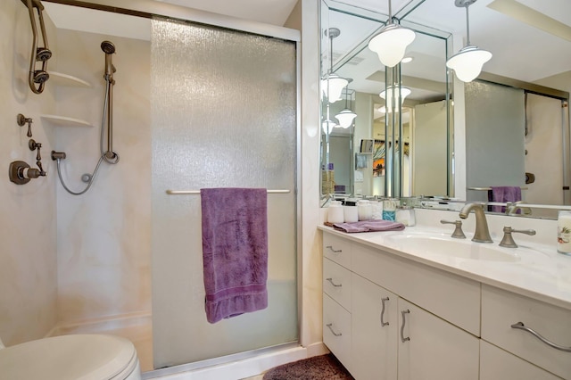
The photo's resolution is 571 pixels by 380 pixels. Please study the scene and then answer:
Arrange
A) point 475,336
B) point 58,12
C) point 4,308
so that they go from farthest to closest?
1. point 58,12
2. point 4,308
3. point 475,336

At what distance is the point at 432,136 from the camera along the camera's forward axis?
1.46 metres

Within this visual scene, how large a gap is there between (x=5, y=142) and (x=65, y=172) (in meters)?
0.59

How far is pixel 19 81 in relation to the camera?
4.35ft

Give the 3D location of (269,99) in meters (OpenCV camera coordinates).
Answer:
(-0.09, -0.54, 1.43)

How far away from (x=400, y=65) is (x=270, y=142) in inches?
39.5

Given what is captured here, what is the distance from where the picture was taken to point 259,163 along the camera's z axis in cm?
140

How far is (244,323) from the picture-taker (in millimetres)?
1420

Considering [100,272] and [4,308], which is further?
[100,272]

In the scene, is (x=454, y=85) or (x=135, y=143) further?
(x=135, y=143)

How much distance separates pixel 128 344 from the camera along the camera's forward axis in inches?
34.1

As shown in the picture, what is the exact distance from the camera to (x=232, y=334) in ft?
4.57

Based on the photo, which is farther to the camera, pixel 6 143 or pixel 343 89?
pixel 343 89

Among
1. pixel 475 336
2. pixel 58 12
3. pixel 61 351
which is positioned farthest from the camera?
pixel 58 12

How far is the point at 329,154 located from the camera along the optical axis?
1.67m

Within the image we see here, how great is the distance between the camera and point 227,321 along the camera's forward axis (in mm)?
1381

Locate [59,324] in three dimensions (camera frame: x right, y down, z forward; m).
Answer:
(-1.62, 0.96, 1.74)

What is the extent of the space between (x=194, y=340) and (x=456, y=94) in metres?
1.94

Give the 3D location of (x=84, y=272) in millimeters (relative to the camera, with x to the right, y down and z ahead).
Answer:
(-1518, 623, 1824)

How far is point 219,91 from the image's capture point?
1.32m

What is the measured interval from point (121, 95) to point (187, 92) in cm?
101

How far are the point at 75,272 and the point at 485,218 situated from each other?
2592mm

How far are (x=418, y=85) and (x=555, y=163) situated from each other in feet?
2.74
